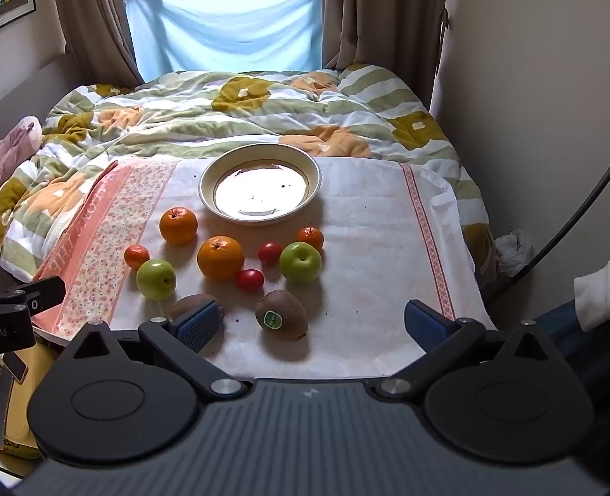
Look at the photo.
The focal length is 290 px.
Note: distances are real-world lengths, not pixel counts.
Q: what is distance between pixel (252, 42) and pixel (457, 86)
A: Straight-line distance, pixel (252, 42) to pixel (457, 86): 111.7 cm.
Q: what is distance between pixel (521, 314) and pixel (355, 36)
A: Straight-line distance, pixel (521, 314) to pixel (355, 36): 131.0 cm.
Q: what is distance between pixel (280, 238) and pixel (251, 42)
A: Straight-line distance, pixel (280, 238) to pixel (251, 42): 146.8 cm.
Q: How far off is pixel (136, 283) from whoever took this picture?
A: The image puts pixel (136, 283) at a depth of 36.7 cm.
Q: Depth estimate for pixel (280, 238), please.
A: Seen from the camera, pixel (280, 238) lies at a depth of 41.9 cm.
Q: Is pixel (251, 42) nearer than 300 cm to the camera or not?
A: yes
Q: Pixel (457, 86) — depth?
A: The distance between the lens and pixel (457, 86) is 104.5 cm.
